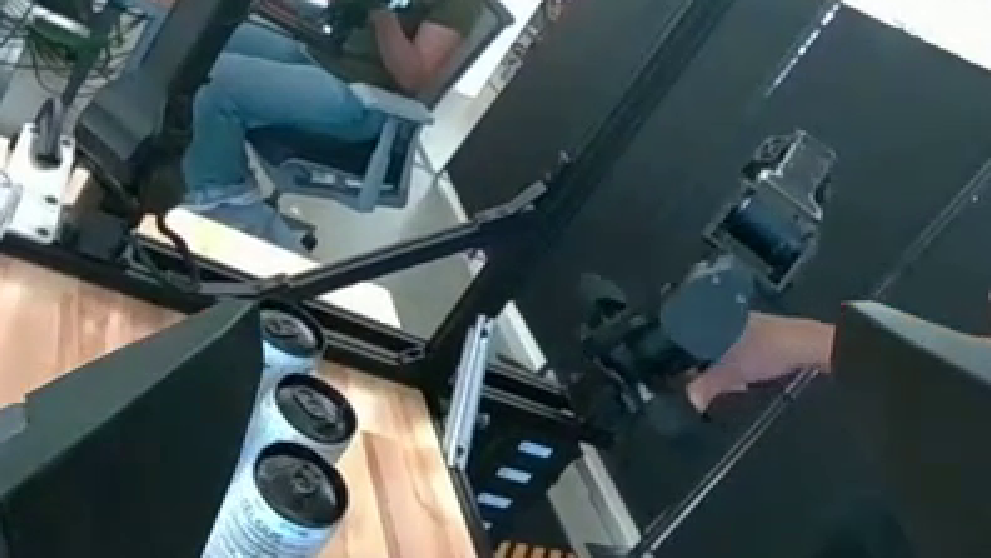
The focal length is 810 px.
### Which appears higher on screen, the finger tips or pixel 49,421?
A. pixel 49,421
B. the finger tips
B

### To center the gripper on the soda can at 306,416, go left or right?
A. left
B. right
A

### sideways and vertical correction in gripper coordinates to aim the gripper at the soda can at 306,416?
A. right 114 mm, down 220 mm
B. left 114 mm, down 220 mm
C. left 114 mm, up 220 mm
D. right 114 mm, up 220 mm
B

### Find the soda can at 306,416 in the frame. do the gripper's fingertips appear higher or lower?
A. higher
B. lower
A

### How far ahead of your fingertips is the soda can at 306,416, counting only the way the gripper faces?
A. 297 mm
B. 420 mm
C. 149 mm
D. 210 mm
A

